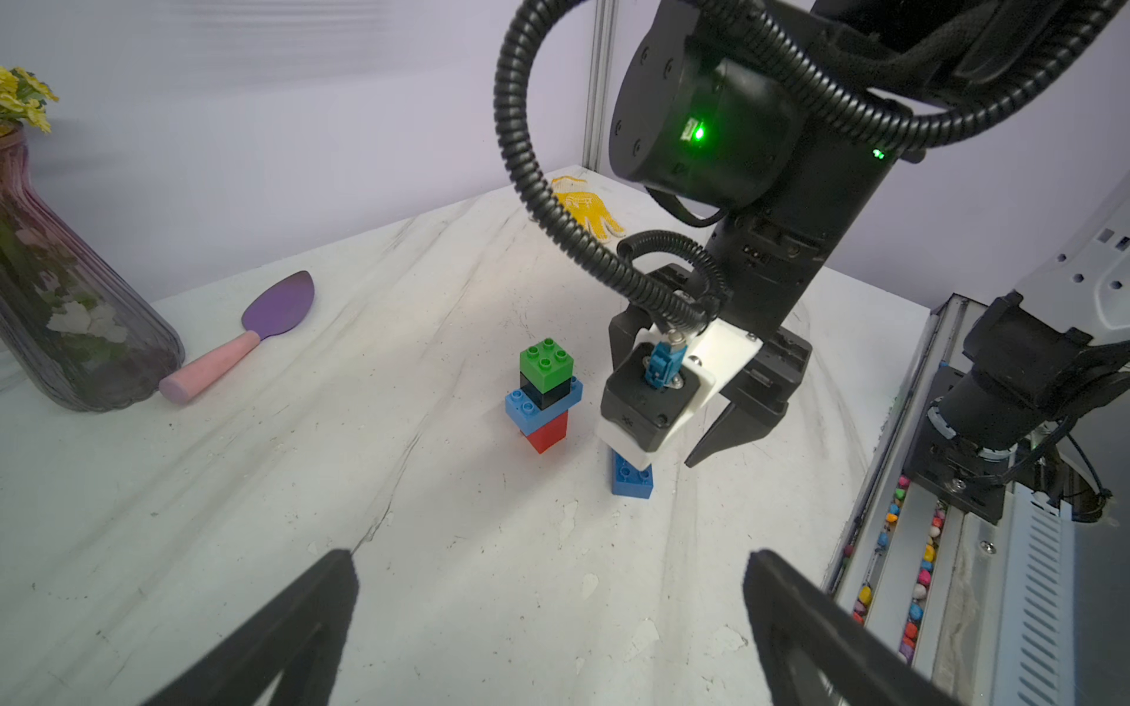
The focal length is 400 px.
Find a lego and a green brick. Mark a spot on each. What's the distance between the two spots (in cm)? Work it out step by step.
Lego: pixel (633, 483), depth ≈ 34.0 cm
Green brick: pixel (543, 361), depth ≈ 31.3 cm
Gap in the image plane ≈ 12.5 cm
Depth gap = 34.0 - 31.3 = 2.7 cm
Straight-line distance = sqrt(gap in the image plane^2 + depth gap^2) = sqrt(12.5^2 + 2.7^2) = 12.8 cm
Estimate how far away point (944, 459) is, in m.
0.383
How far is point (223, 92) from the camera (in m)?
0.461
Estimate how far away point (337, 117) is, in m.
0.556
